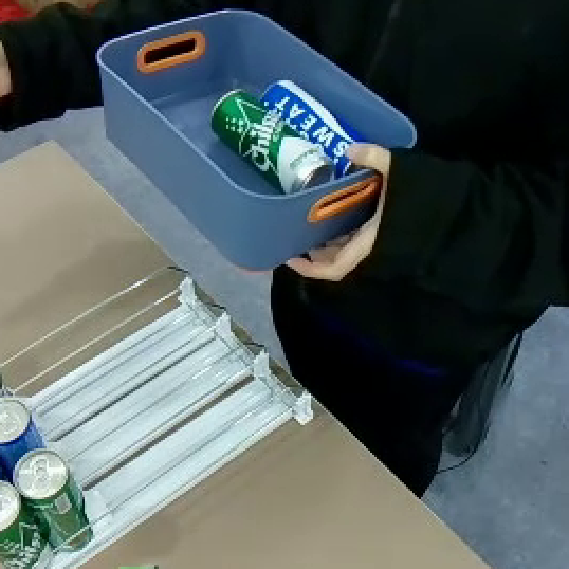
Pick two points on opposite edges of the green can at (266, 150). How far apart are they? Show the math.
True size ≈ 4.9 cm
Edge pixels: (254, 165), (288, 125)
Size in pixels = √((288 - 254)² + (165 - 125)²) = 52 px
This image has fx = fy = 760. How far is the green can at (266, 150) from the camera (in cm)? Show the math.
Distance = focal length × true size / size in pixels = 760 × 4.9 / 52 = 71.6 cm
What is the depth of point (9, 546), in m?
0.64
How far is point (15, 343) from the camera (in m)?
0.89
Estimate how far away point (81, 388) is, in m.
0.86
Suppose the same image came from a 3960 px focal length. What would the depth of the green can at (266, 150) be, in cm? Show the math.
Distance = focal length × true size / size in pixels = 3960 × 4.9 / 52 = 373.2 cm
